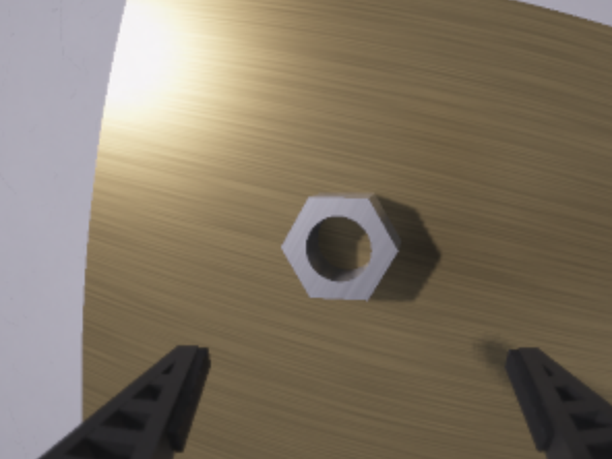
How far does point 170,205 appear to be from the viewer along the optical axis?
0.19m

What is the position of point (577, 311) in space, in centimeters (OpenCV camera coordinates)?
(9.3, 2.9, 16.0)

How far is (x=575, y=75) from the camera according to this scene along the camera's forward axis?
149 mm

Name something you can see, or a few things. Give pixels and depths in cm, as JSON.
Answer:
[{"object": "nut", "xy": [319, 265], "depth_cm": 17.0}]

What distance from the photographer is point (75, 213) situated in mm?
205

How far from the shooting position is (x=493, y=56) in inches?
6.11

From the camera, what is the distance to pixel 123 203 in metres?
0.20

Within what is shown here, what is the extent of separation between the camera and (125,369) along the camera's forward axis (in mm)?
210

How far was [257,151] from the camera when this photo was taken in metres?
0.18

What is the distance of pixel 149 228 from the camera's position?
0.20m
